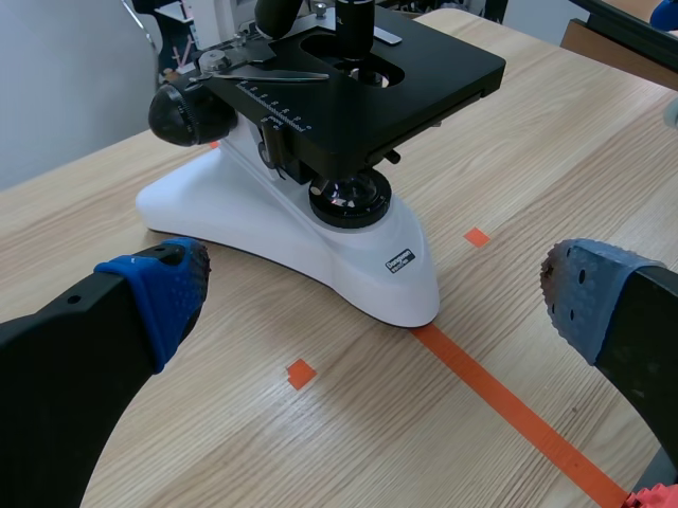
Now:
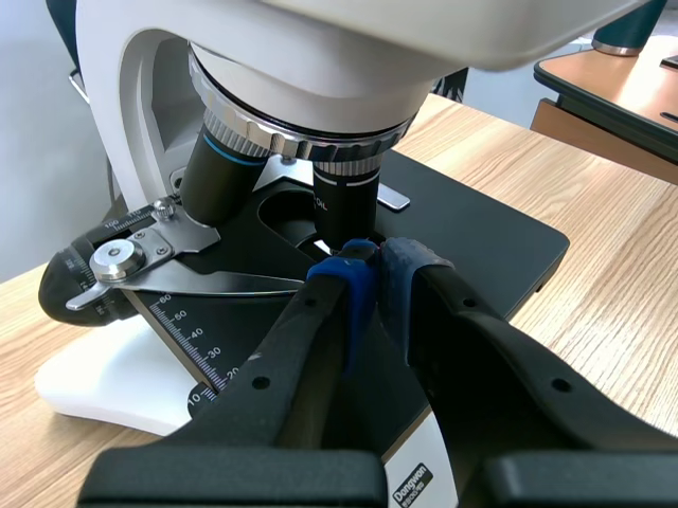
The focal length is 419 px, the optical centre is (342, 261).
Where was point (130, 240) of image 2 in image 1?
[221, 51]
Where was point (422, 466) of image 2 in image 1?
[408, 250]
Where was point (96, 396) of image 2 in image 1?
[179, 209]
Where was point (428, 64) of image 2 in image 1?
out of view
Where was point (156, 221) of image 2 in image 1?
[234, 47]
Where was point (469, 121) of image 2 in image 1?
[492, 33]
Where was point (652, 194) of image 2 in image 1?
[649, 98]
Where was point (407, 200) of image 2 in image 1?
[399, 38]
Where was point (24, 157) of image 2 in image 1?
[82, 78]
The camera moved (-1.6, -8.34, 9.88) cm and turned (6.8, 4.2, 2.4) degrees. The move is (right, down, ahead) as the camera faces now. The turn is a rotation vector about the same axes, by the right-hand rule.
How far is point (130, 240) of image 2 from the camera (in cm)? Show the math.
Same point in image 1: (221, 51)
Lens distortion: small
Corrected for the turn = (221, 51) rotated by (-6.8, -4.2, -2.4) degrees = (186, 111)
Parallax in y = 111 − 240 = -129 px
Pixels from centre = 111 − 261 = -150 px
Depth = (focal length × move down − pixels from centre × move ahead) / parallax = (419 × (-8.34) − (-150) × 9.88) / (-129) = (-3494.46 − (-1482)) / (-129) = -2012.46 / (-129) = 15.6 cm
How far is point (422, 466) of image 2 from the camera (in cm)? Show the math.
Same point in image 1: (408, 250)
Lens distortion: small
Corrected for the turn = (408, 250) rotated by (-6.8, -4.2, -2.4) degrees = (378, 298)
Parallax in y = 298 − 466 = -168 px
Pixels from centre = 298 − 261 = 37 px
Depth = (focal length × move down − pixels from centre × move ahead) / parallax = (419 × (-8.34) − 37 × 9.88) / (-168) = (-3494.46 − 365.56) / (-168) = -3860.02 / (-168) = 23.0 cm
